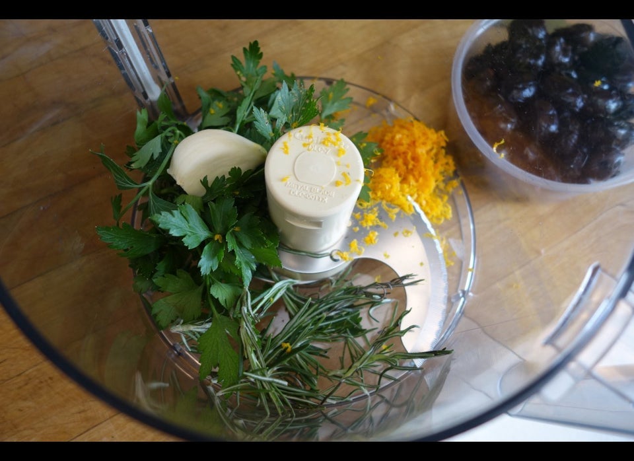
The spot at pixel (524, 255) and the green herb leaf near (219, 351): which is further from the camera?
The spot at pixel (524, 255)
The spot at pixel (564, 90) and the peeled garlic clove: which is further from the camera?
The spot at pixel (564, 90)
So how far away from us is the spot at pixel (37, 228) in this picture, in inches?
Approx. 10.0 inches
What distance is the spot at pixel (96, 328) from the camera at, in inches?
Approx. 9.7 inches
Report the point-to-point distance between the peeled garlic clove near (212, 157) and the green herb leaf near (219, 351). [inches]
Approx. 2.7 inches
